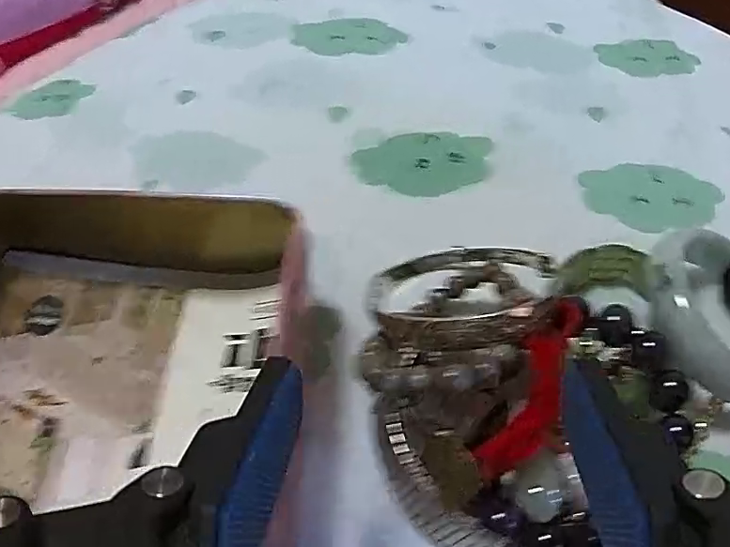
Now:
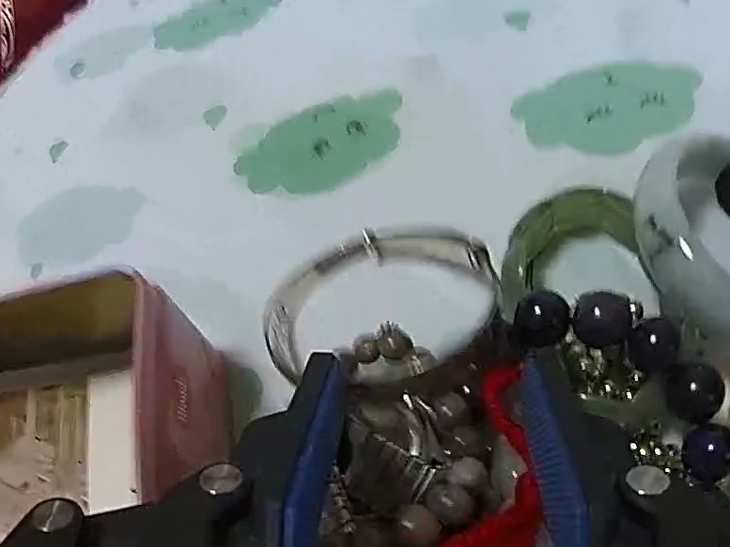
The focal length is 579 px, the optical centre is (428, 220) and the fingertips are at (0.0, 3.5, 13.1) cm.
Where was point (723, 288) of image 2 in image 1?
[709, 341]
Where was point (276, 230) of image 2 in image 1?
[377, 215]
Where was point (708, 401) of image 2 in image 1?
[678, 395]
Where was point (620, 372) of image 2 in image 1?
[622, 369]
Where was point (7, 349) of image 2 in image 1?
[123, 241]
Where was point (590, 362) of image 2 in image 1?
[602, 357]
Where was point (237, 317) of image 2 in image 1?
[335, 271]
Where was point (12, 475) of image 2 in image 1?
[89, 348]
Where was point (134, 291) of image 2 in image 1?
[289, 223]
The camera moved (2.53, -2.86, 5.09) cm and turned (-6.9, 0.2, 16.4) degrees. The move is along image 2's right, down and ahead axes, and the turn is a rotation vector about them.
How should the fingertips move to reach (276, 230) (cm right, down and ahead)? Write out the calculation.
Match in image 1: (377, 215)
Lens distortion: small
Corrected for the turn = (377, 215) rotated by (6.9, -0.2, -16.4) degrees = (365, 161)
Shift in x = 365 − 276 = 89 px
Pixels from centre = 365 − 428 = -63 px
Depth = (focal length × move right − pixels from centre × move ahead) / shift = (579 × 2.53 − (-63) × 5.09) / 89 = (1464.87 − (-320.67)) / 89 = 1785.54 / 89 = 20.1 cm
Right of the camera ≈ -5.4 cm
Down from the camera ≈ 0.3 cm
Offset = (right, down, depth) − fingertips = (-5.4, 0.3, 20.1) − (0.0, 3.5, 13.1) = (-5.4, -3.2, 7.0) cm
Between the fingers? no
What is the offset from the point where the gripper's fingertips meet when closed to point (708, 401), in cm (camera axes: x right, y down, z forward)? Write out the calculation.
Match in image 1: (678, 395)
Lens distortion: noticeable, but triangulation still works here
Corrected for the turn = (678, 395) rotated by (6.9, -0.2, -16.4) degrees = (699, 247)
Shift in y = 247 − 401 = -154 px
Pixels from centre = 247 − 220 = 27 px
Depth = (focal length × move down − pixels from centre × move ahead) / shift = (579 × (-2.86) − 27 × 5.09) / (-154) = (-1655.94 − 137.43) / (-154) = -1793.37 / (-154) = 11.6 cm
Right of the camera ≈ 6.3 cm
Down from the camera ≈ 4.1 cm
Offset = (right, down, depth) − fingertips = (6.3, 4.1, 11.6) − (0.0, 3.5, 13.1) = (6.3, 0.6, -1.5) cm
Between the fingers? no
